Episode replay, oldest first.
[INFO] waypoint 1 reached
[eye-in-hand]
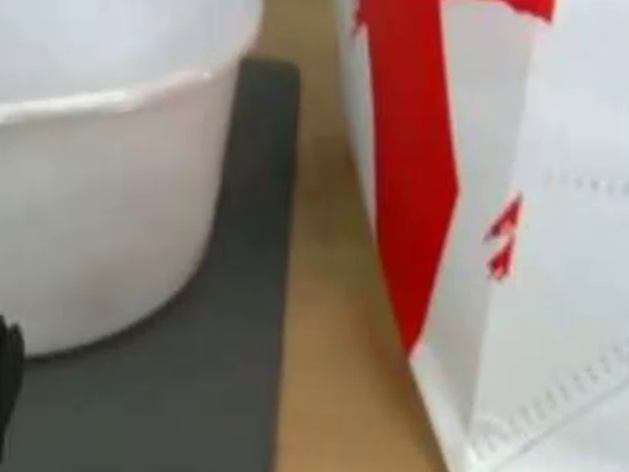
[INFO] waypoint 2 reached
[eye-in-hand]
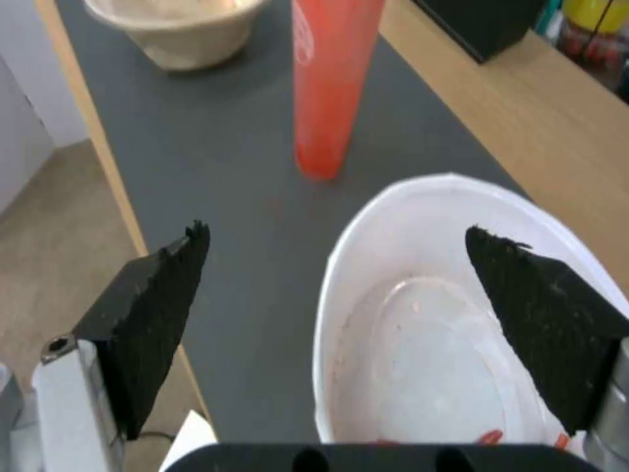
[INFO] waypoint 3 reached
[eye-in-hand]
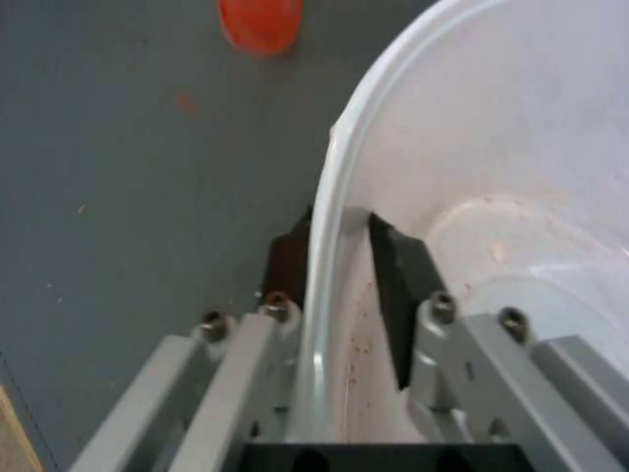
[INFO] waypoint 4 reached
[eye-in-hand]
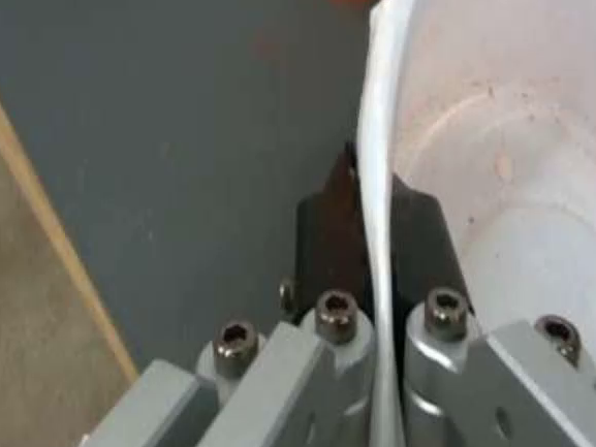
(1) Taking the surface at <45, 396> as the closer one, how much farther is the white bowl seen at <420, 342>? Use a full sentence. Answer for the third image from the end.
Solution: The depth of the white bowl seen at <420, 342> exceeds that of the surface at <45, 396> by 244 millimeters.
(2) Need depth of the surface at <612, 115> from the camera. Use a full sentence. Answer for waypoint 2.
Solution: Measured from the camera, the surface at <612, 115> is 502 millimeters away.
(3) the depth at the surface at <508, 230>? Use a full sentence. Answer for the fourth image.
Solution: The surface at <508, 230> lies at roughly 203 millimeters from the camera.
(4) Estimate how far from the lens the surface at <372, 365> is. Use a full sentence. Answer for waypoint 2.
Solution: The distance from the camera to the surface at <372, 365> is 294 millimeters.
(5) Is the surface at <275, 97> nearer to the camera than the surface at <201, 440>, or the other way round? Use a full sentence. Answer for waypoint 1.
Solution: Between the surface at <201, 440> and the surface at <275, 97>, the lens is nearest to the surface at <201, 440>.
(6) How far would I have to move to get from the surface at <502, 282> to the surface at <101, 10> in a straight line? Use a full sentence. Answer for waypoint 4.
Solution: As the crow flies, the surface at <502, 282> to the surface at <101, 10> is 245 millimeters.
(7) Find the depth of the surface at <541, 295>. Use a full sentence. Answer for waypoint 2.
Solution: The camera is separated from the surface at <541, 295> by 91 millimeters.
